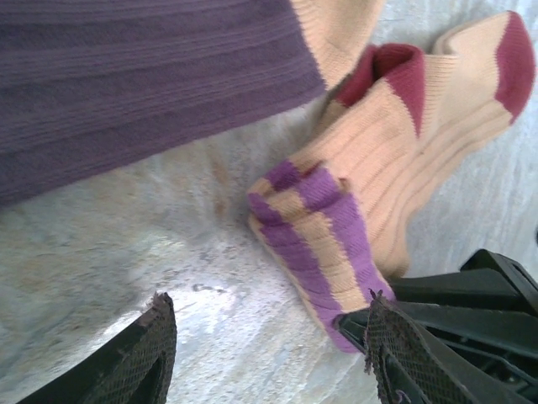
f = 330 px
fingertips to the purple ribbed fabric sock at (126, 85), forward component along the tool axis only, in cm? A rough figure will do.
2 centimeters.
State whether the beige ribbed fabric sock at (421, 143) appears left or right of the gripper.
Right.
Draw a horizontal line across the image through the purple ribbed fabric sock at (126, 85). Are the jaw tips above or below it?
Below.
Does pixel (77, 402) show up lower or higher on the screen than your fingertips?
Lower.
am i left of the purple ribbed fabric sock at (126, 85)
Nope.
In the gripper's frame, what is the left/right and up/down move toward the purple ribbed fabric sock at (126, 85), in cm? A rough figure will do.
Left: 4 centimeters, up: 6 centimeters.
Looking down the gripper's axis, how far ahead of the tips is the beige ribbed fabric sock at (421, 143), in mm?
100 millimeters.
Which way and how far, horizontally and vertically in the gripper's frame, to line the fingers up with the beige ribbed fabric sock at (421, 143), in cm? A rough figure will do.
Right: 8 centimeters, up: 2 centimeters.
